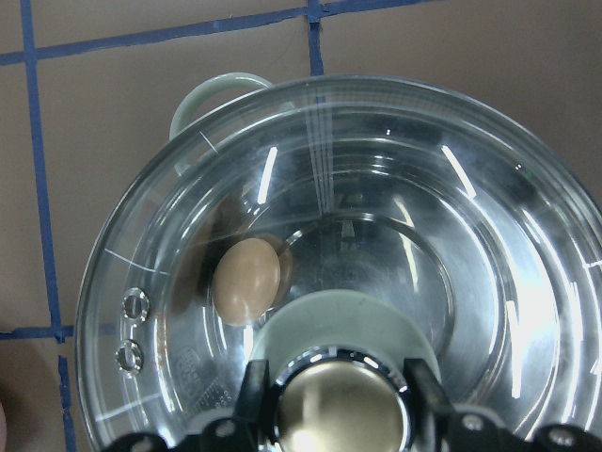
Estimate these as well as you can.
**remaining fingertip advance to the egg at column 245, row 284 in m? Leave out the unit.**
0.115

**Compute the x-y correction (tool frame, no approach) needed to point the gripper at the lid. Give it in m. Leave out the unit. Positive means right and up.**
(+0.040, +0.067)

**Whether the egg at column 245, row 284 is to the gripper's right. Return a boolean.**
False

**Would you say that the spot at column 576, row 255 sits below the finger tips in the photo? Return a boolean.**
False

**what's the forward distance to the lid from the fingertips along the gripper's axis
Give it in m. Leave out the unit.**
0.100

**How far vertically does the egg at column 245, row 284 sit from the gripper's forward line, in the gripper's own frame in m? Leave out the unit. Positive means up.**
+0.008

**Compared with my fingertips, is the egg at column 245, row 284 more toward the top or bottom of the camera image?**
Top

